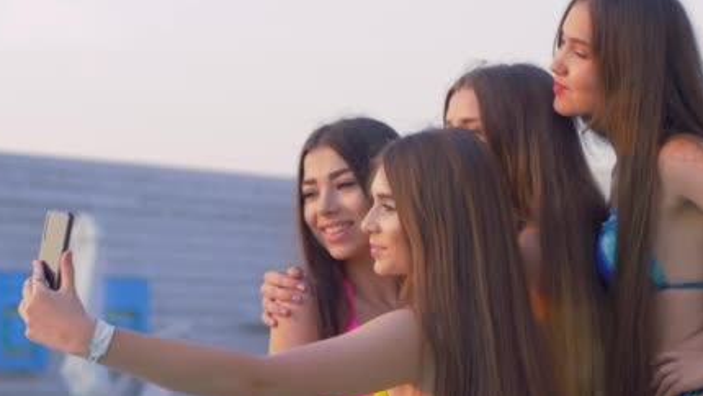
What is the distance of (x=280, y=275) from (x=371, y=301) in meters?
0.24

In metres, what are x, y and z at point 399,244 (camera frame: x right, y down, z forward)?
(0.07, 0.07, 3.24)

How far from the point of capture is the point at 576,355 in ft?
11.5

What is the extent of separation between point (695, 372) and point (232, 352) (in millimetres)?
900

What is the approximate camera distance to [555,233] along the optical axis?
3621 mm

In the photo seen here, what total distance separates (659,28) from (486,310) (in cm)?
78

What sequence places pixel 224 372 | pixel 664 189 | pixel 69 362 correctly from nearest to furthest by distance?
pixel 224 372 < pixel 664 189 < pixel 69 362

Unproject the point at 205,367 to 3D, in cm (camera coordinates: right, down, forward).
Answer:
(-21, 24, 304)

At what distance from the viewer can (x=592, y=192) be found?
373cm

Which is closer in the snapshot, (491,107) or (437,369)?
(437,369)

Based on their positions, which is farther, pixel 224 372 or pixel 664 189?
pixel 664 189

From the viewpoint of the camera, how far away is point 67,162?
2113 cm

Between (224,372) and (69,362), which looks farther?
(69,362)

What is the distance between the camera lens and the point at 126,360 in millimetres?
2950

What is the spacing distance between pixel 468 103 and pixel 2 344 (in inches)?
676

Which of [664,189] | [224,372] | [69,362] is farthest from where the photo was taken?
[69,362]

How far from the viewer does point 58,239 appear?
9.82 feet

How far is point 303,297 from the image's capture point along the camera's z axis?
4128 millimetres

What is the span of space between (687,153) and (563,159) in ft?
0.75

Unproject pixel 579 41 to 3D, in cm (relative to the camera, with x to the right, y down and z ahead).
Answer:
(40, -27, 370)

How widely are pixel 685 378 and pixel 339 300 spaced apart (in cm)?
90

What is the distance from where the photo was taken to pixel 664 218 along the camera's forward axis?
11.9 ft

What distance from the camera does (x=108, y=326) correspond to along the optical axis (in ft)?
9.67
